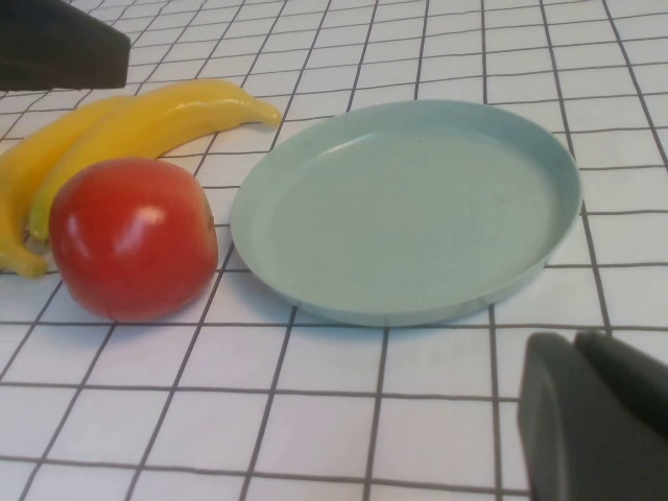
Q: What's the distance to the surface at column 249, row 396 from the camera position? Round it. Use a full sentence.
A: The z-distance from the camera to the surface at column 249, row 396 is 0.29 m.
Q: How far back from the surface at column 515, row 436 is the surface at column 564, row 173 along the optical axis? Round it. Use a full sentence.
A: Taking the surface at column 515, row 436 as the reference, the surface at column 564, row 173 is farther away by 0.29 m.
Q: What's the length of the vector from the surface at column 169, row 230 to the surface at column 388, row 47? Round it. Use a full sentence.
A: Between the surface at column 169, row 230 and the surface at column 388, row 47, the distance is 0.31 m.
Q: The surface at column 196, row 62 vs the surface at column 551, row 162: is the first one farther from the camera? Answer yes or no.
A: Yes.
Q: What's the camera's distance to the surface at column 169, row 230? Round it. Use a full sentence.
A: The distance from the camera to the surface at column 169, row 230 comes out to 0.32 m.
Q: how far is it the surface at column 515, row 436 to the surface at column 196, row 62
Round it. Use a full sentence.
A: A straight line from the surface at column 515, row 436 to the surface at column 196, row 62 would be 0.59 m long.
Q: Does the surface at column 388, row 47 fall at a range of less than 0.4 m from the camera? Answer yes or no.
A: No.
